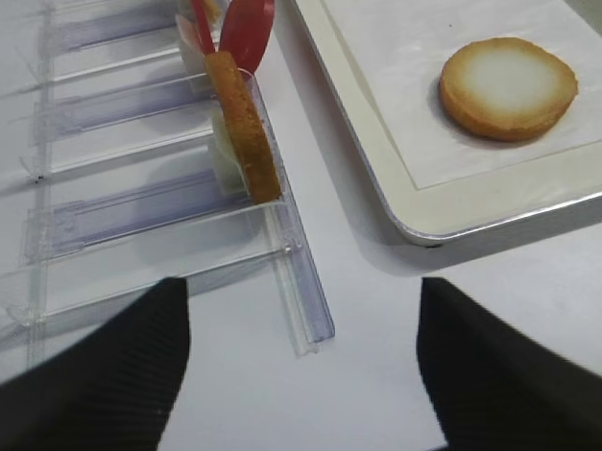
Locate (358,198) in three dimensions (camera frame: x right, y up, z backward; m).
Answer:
(0.041, 0.020, -0.334)

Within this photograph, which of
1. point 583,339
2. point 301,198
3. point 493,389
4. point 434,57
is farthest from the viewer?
point 434,57

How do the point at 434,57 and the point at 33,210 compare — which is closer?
the point at 33,210

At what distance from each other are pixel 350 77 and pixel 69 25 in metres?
0.29

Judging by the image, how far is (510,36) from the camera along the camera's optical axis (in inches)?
15.76

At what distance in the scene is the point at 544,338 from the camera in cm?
27.5

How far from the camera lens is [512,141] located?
34.4 centimetres

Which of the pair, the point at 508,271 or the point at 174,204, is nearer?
the point at 508,271

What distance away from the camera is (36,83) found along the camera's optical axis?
1.372 feet

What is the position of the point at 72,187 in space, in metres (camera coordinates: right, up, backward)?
(-0.172, 0.029, -0.356)

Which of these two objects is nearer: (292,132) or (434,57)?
(292,132)

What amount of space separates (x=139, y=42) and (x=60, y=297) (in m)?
0.25

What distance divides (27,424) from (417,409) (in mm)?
236

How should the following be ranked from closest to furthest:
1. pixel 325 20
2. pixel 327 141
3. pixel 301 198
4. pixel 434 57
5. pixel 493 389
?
pixel 493 389
pixel 301 198
pixel 327 141
pixel 434 57
pixel 325 20

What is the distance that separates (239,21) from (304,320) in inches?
9.28

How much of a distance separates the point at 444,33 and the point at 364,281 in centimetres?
24.7

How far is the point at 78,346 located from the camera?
8.5cm

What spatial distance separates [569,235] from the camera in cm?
30.7

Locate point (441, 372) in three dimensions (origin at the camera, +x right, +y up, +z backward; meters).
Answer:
(0.031, -0.032, -0.105)

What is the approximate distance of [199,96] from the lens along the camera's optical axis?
0.40 meters

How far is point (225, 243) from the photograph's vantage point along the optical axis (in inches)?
12.70

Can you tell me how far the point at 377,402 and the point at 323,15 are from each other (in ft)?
1.11

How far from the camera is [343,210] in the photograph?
329 millimetres
